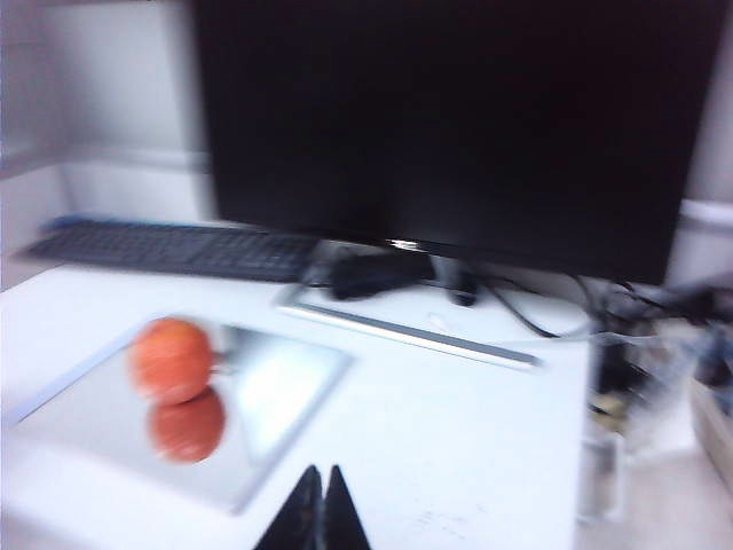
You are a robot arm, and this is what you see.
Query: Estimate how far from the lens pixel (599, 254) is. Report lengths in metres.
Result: Somewhere near 0.49 m.
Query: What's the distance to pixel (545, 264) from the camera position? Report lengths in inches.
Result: Roughly 20 in from the viewpoint.
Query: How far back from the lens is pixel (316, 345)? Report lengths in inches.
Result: 22 in.
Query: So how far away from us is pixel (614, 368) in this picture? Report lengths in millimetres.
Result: It's about 552 mm away.
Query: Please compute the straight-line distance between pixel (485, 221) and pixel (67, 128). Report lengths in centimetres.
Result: They're about 85 cm apart.
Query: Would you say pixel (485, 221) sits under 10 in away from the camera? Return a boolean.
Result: False
